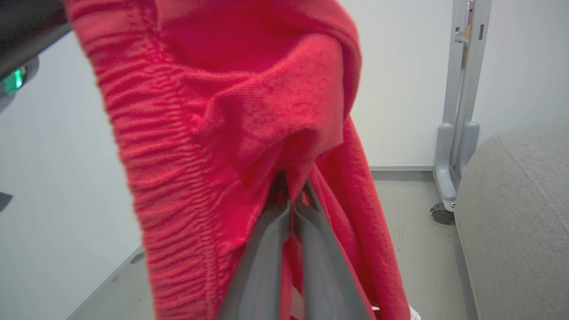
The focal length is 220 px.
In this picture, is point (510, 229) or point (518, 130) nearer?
point (510, 229)

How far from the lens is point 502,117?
1.931 feet

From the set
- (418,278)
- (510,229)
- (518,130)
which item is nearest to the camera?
(510,229)

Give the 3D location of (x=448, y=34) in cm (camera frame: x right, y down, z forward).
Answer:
(42.7, -32.5, 54.4)

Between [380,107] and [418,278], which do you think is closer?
[418,278]

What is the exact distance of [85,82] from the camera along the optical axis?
23.20 inches

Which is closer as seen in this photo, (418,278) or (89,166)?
(418,278)

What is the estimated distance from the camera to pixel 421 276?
0.515 metres

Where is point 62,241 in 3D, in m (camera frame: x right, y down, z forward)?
(-0.590, 0.218, 0.553)

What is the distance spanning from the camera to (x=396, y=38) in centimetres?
58.9

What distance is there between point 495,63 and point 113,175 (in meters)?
1.125

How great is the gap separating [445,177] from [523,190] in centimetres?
42.2

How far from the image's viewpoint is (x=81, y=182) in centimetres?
58.7

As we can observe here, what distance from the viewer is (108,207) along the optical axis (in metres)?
0.648

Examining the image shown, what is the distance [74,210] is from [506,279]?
0.922 meters

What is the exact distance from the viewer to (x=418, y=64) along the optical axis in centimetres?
60.0

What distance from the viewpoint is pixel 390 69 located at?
0.632 meters

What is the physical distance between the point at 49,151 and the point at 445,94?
1.083 m

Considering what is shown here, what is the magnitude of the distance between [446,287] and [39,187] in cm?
100.6

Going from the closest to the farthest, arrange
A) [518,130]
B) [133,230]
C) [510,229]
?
[510,229] → [518,130] → [133,230]

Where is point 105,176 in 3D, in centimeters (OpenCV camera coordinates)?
(-53.7, 5.1, 64.2)

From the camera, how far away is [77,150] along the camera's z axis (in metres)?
0.580

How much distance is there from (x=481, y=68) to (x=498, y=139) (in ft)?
0.942
